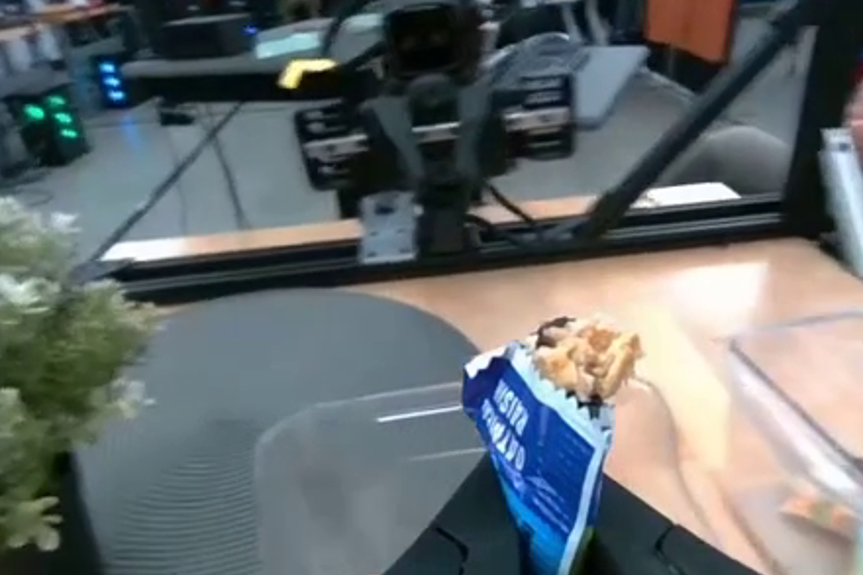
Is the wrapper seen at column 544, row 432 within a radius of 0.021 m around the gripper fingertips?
no
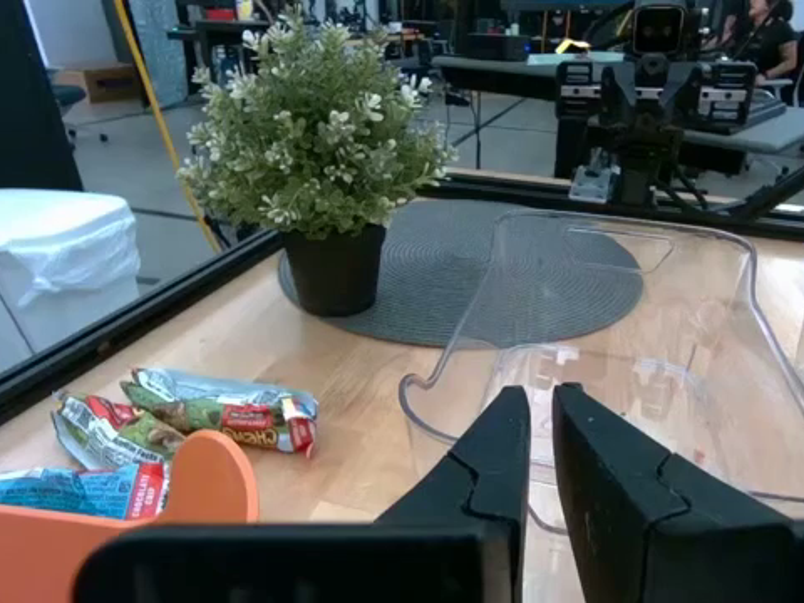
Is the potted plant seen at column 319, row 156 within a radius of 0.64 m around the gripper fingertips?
yes
